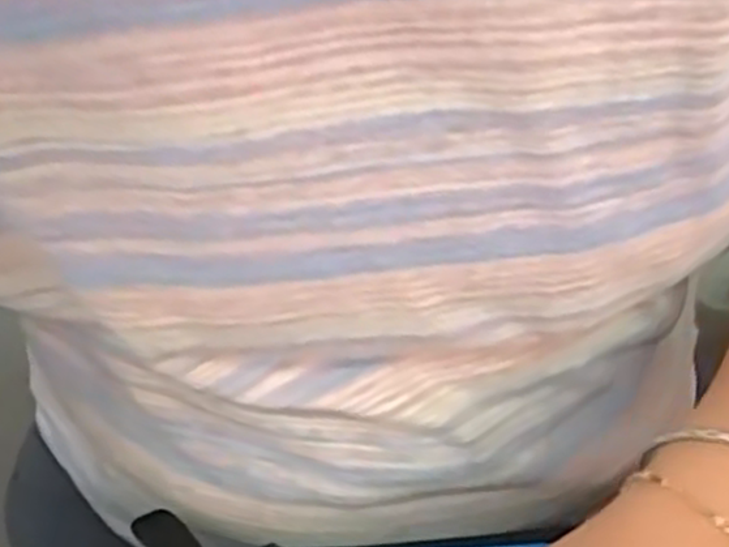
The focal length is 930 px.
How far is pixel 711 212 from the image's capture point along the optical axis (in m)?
0.300

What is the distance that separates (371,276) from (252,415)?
0.098 m

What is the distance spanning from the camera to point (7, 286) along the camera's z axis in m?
0.328

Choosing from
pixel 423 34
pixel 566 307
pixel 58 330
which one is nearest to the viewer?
pixel 423 34

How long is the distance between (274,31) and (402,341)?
0.114 metres

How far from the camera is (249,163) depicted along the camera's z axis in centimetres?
26.7

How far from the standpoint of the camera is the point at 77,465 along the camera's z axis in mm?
456

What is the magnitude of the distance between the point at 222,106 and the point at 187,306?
6.7cm

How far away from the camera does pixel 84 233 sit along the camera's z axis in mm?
280

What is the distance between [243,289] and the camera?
29.0cm

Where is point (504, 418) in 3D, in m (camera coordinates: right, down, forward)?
(0.055, 0.057, 0.358)

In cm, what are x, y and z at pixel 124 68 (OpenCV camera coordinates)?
(-6.1, -5.1, 25.1)

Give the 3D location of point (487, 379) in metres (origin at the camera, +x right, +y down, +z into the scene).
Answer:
(0.047, 0.041, 0.352)

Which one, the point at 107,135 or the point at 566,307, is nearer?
the point at 107,135

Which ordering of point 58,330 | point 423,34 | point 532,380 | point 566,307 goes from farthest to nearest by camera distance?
point 58,330 → point 532,380 → point 566,307 → point 423,34

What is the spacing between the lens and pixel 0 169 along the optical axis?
263mm

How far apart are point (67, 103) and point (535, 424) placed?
213 mm

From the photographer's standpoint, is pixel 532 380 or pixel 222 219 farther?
pixel 532 380

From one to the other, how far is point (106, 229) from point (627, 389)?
23.1 centimetres

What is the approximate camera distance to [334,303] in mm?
298

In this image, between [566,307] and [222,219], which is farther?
[566,307]

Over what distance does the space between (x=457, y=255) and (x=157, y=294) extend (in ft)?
0.307

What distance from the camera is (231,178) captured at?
269 millimetres
